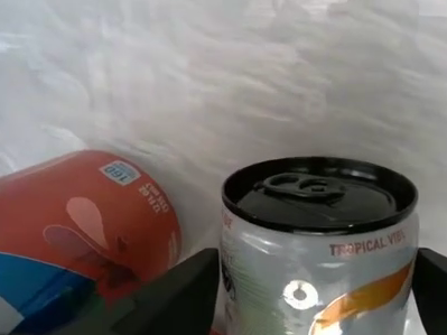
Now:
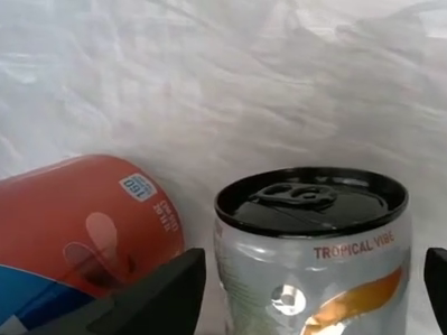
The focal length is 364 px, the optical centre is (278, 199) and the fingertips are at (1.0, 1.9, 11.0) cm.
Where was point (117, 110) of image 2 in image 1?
[105, 93]
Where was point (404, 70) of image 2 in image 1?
[398, 38]
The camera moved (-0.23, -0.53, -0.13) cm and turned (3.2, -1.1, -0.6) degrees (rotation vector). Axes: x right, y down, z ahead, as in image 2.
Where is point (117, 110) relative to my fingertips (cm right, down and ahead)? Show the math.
In image 1: (105, 93)
Lens distortion: small
Without the rotation = (105, 93) rotated by (-3.2, 1.1, 0.6) degrees = (117, 114)
Disparity in y = 114 - 110 = 4 px, too small to triangulate
Depth ≈ 14.1 cm
Right of the camera = (x - centre x) · depth / focal length = (117 - 278) · 14.1 / 364 = -6.2 cm
Down from the camera = (y - centre y) · depth / focal length = (110 - 199) · 14.1 / 364 = -3.4 cm
Offset = (right, down, depth) - fingertips = (-6.2, -3.4, 14.1) - (1.0, 1.9, 11.0) = (-7.2, -5.3, 3.1) cm
Would the fingertips close on that exact spot? no
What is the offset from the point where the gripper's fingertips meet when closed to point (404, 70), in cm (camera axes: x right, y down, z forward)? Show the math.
In image 1: (398, 38)
Lens distortion: small
Without the rotation = (398, 38) rotated by (-3.2, 1.1, 0.6) degrees = (405, 62)
Disparity in y = 62 - 70 = -8 px, too small to triangulate
Depth ≈ 11.0 cm
Right of the camera = (x - centre x) · depth / focal length = (404 - 278) · 11.0 / 364 = 3.8 cm
Down from the camera = (y - centre y) · depth / focal length = (70 - 199) · 11.0 / 364 = -3.9 cm
Offset = (right, down, depth) - fingertips = (3.8, -3.9, 11.0) - (1.0, 1.9, 11.0) = (2.8, -5.8, 0.0) cm
Would the fingertips close on that exact spot? no
